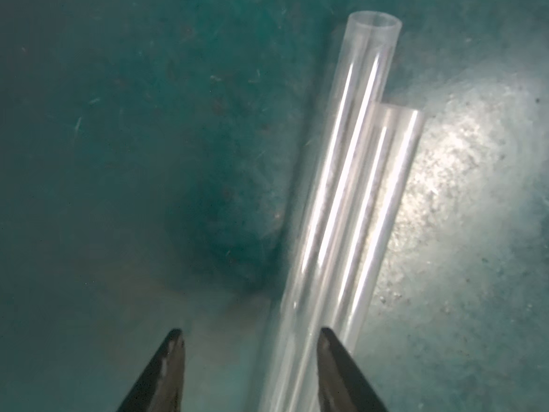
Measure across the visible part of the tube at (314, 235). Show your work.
True span ≈ 1.6 cm
Endpoints: (297, 231), (342, 242)
Span in the image = sqrt((342 - 297)^2 + (242 - 231)^2) = 46 px
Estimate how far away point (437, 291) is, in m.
0.118
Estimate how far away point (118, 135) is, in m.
0.107
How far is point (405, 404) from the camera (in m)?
0.127
